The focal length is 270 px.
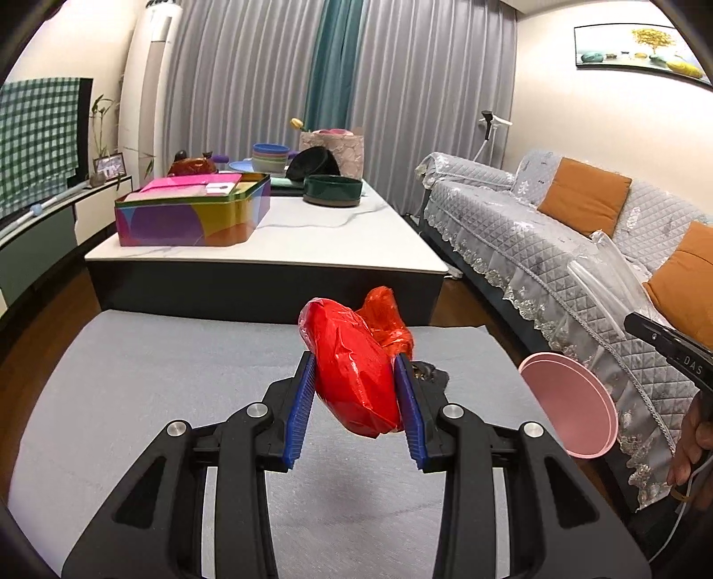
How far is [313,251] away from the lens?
384mm

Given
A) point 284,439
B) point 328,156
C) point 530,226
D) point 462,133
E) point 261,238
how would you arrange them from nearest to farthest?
point 284,439 → point 261,238 → point 328,156 → point 530,226 → point 462,133

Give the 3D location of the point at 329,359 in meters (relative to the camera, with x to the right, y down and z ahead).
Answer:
(-0.011, 0.027, 0.105)

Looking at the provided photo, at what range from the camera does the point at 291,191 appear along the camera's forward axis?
26.86 inches

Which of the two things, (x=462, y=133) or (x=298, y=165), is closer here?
(x=298, y=165)

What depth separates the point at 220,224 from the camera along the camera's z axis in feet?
1.128

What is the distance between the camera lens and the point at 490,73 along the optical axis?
1.641m

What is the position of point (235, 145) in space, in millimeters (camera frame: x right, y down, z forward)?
(-948, -1135, 1785)

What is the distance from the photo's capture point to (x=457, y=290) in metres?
1.242

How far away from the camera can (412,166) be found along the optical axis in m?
2.078

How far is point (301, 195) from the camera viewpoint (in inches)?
26.58

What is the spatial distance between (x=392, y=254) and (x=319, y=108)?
1.852 meters

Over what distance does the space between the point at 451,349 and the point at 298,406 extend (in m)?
0.350

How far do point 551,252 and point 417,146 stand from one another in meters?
1.676

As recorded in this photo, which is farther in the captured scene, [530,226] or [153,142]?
[153,142]

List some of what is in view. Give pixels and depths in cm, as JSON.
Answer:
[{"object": "sofa", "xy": [513, 223], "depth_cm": 90.5}, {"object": "orange plastic bag", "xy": [386, 321], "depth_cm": 33.1}, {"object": "grey mat", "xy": [156, 379], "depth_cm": 26.0}, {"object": "pink bin", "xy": [575, 405], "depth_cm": 41.2}, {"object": "black scrap", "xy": [430, 372], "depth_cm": 30.6}, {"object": "red crumpled wrapper", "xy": [352, 379], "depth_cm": 9.7}]

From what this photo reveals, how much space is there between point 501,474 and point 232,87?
8.071ft

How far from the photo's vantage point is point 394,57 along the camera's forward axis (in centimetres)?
157.4
